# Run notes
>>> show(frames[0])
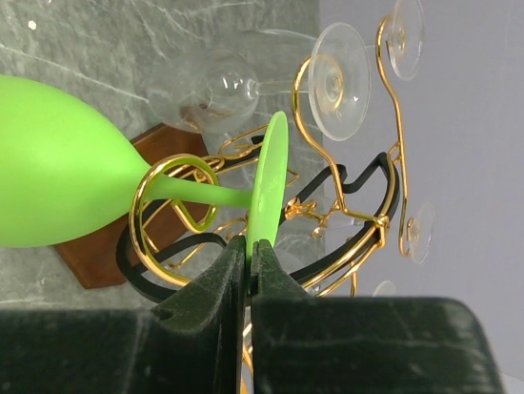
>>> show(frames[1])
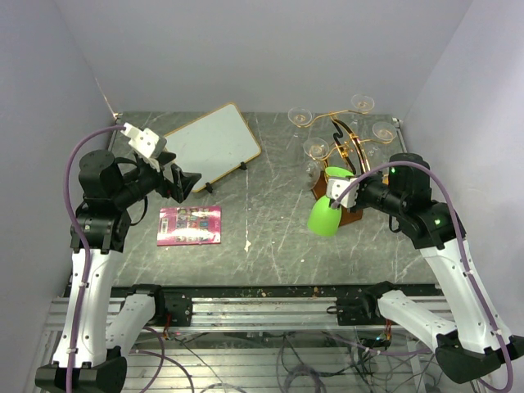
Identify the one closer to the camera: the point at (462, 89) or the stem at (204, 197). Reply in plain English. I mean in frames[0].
From the camera's viewpoint, the closer of the point at (462, 89) and the stem at (204, 197) is the stem at (204, 197).
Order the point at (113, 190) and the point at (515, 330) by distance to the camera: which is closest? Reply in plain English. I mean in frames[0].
For the point at (113, 190) versus the point at (515, 330), closer to the camera is the point at (113, 190).
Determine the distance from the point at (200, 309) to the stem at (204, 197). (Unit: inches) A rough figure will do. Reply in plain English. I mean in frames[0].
The distance separating the point at (200, 309) and the stem at (204, 197) is roughly 4in.
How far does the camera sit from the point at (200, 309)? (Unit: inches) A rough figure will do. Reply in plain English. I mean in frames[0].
Relative to the camera, the point at (200, 309) sits at a depth of 3in.
